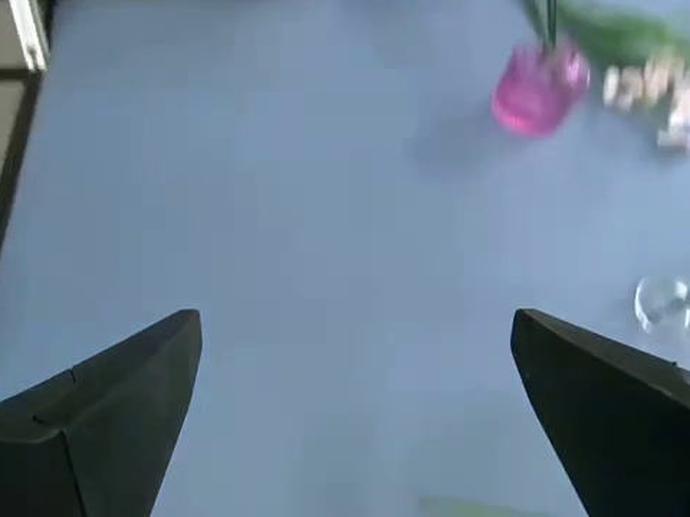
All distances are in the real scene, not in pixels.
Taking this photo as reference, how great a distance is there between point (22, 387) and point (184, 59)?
355 mm

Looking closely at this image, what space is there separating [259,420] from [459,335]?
17.4cm

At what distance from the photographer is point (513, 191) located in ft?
1.423

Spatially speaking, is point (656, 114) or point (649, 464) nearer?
point (649, 464)

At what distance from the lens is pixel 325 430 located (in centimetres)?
36.0

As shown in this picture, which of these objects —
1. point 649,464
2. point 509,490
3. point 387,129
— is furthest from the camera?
point 387,129

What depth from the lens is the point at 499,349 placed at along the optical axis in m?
0.382

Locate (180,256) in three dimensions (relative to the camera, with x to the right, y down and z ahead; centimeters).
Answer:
(-14.7, -0.2, 41.0)

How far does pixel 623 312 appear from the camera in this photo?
1.291 ft

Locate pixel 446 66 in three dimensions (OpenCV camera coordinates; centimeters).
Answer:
(10.5, -20.0, 48.6)

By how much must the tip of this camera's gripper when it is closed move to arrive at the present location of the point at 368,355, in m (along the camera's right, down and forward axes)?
(0.013, 0.061, 0.270)

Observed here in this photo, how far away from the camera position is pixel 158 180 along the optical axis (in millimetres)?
437

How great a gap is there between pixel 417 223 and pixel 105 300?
0.928 ft

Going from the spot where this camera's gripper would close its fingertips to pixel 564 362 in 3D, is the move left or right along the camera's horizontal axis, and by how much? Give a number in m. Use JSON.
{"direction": "right", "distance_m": 0.036}

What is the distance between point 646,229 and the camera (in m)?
0.420

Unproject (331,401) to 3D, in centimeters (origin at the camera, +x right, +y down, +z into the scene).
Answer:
(-1.1, 11.2, 36.7)

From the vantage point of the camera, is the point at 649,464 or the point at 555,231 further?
the point at 555,231

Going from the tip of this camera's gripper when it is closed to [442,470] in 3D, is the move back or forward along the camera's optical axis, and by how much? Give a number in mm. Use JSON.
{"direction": "forward", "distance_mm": 240}

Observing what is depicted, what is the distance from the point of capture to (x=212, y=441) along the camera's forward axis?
355mm

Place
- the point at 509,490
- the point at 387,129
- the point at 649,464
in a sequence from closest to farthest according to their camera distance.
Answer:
the point at 649,464 < the point at 509,490 < the point at 387,129

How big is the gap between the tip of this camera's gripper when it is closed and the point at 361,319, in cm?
28.3

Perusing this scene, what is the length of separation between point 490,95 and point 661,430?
456 millimetres

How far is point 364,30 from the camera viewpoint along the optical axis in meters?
0.503

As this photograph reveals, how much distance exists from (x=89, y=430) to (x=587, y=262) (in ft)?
1.395

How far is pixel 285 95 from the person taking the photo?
473mm

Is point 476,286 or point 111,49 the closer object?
point 476,286

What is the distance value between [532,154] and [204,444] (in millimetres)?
387
